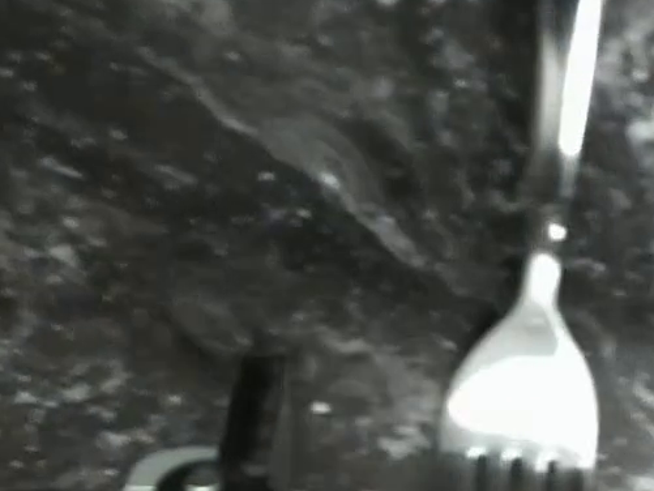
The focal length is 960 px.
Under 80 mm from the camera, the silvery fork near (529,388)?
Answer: No.
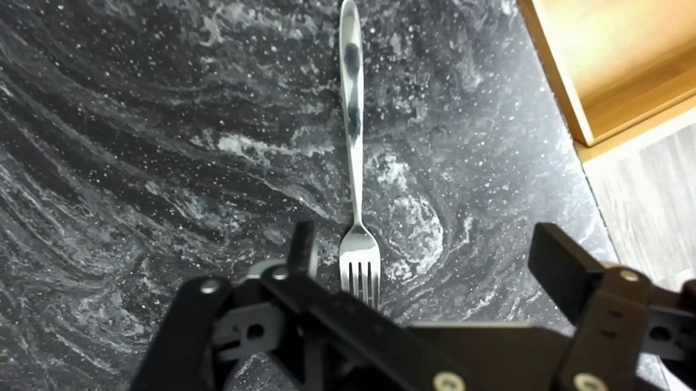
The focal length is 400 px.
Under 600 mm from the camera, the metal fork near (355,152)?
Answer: Yes.
